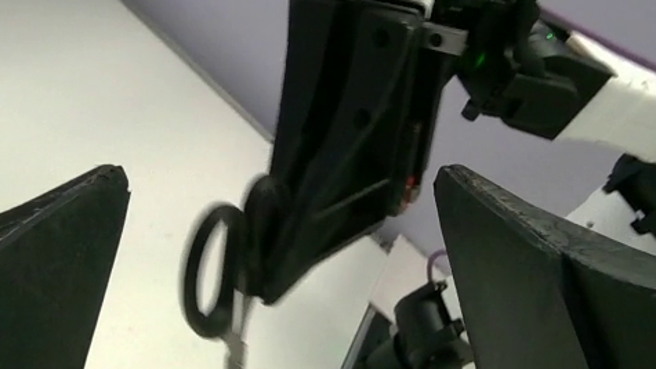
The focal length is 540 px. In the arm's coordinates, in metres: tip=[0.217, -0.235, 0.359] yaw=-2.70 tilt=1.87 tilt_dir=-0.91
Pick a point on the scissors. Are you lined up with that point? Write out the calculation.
Scissors: pixel (249, 228)
Where the gripper would land if lowered straight down: (212, 257)
Offset right in the picture ≈ 0.013 m
Offset up in the picture ≈ 0.023 m
Picture right, in the arm's axes = (cos(yaw), sin(yaw)) = (cos(-2.70), sin(-2.70)) = (-0.904, -0.427)
Picture up, in the arm's axes = (-sin(yaw), cos(yaw)) = (0.427, -0.904)
Move = offset right × picture right + offset up × picture up = 0.013 × (-0.904, -0.427) + 0.023 × (0.427, -0.904) = (-0.002, -0.026) m
Goal = tip + move = (0.217, -0.235) + (-0.002, -0.026) = (0.215, -0.261) m
Length of the move = √((-0.002)² + (-0.026)²) = 0.026 m
Lined up (within 0.02 m)? 0.026 ≥ 0.02, so no
